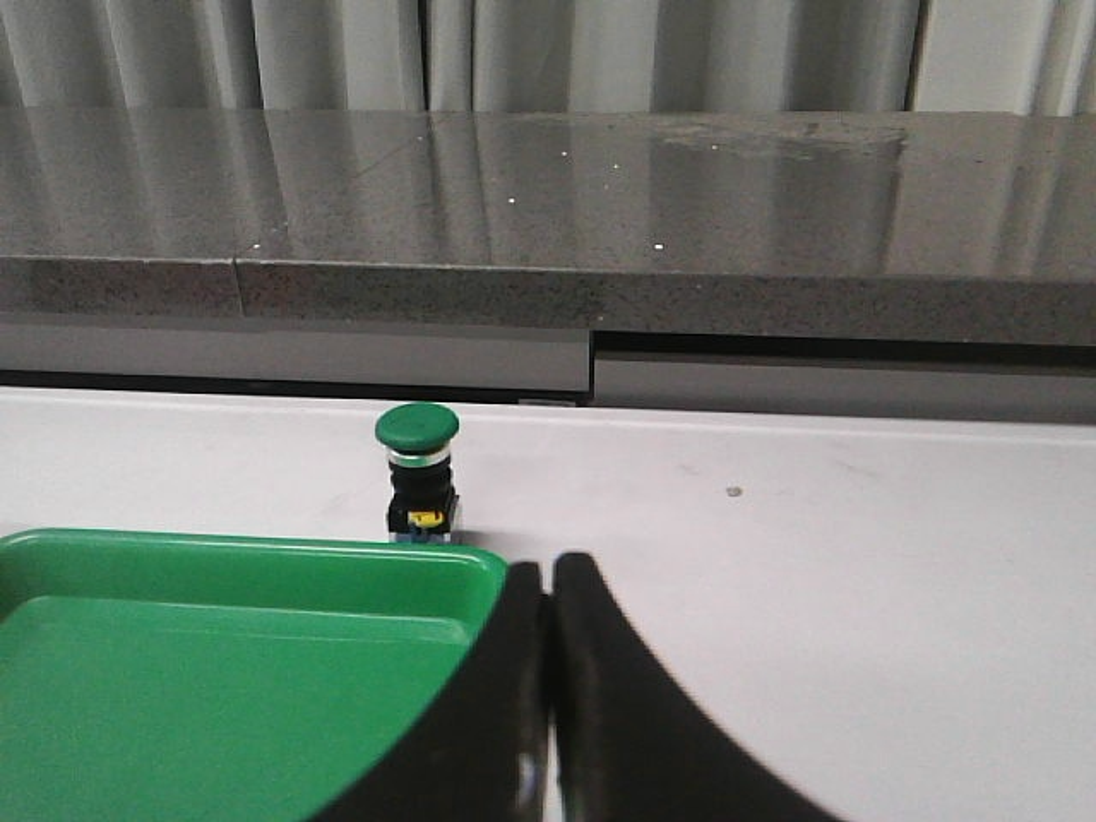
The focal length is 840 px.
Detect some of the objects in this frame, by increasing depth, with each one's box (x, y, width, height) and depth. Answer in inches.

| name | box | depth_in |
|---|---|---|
| green plastic tray | [0, 529, 505, 293] | 13.8 |
| black jar with green lid | [375, 402, 84, 141] | 14.8 |

